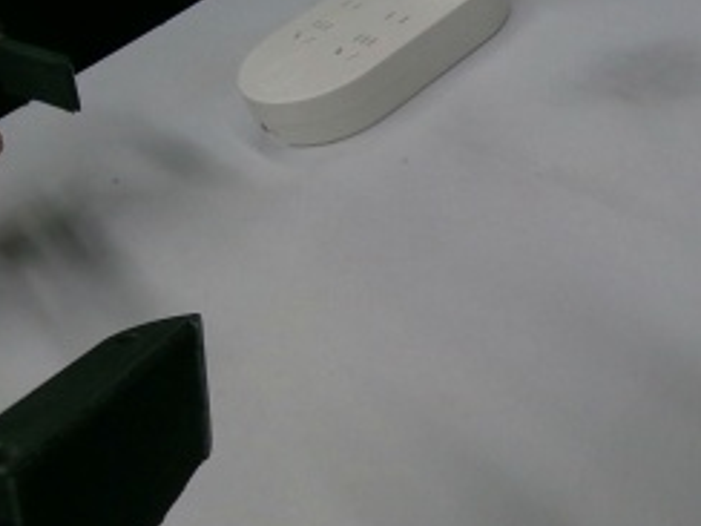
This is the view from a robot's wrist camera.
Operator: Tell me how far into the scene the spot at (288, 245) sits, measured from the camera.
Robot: 12.0 in
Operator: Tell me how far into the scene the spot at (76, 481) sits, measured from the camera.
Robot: 2.7 in
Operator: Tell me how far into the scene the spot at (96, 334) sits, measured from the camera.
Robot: 12.3 in
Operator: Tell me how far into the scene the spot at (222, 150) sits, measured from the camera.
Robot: 15.2 in
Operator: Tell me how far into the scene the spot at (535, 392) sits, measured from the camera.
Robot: 8.0 in
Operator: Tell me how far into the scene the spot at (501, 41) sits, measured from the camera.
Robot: 14.1 in
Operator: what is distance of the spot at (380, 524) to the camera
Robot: 7.6 in
